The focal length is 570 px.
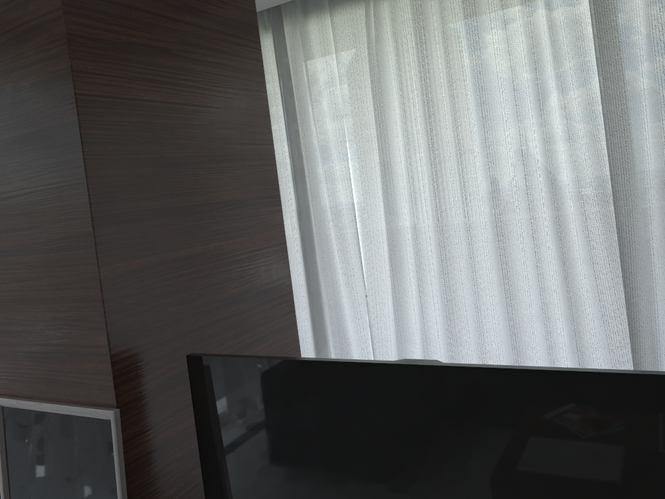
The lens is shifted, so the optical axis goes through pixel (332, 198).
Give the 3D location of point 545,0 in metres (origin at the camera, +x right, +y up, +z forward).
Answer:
(0.82, 0.76, 2.20)

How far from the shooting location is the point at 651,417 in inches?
37.3

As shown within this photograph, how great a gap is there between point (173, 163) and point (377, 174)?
1.26 m

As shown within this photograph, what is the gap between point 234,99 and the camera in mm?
1877

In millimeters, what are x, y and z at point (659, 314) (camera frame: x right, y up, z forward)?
(1216, -431, 2132)

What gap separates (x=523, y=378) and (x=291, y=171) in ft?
6.59

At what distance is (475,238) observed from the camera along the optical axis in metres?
2.45

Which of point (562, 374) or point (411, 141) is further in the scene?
point (411, 141)

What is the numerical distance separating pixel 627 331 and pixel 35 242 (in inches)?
80.8

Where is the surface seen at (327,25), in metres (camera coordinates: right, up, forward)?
(-0.02, 0.82, 2.72)

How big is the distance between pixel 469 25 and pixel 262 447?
1.79 meters

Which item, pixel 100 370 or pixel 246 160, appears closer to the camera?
pixel 100 370

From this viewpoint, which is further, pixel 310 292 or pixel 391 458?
pixel 310 292

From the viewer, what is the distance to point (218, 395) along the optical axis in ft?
4.62

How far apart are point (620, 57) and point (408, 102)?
2.81 feet

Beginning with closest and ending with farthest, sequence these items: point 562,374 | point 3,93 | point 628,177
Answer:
point 562,374
point 3,93
point 628,177

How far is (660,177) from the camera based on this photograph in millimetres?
2040

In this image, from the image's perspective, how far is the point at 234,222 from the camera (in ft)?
5.95

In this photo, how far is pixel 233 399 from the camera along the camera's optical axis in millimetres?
1384

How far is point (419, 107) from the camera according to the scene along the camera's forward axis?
256 cm

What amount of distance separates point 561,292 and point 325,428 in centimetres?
140

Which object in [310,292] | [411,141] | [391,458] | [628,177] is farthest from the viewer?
[310,292]

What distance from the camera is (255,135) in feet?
6.43
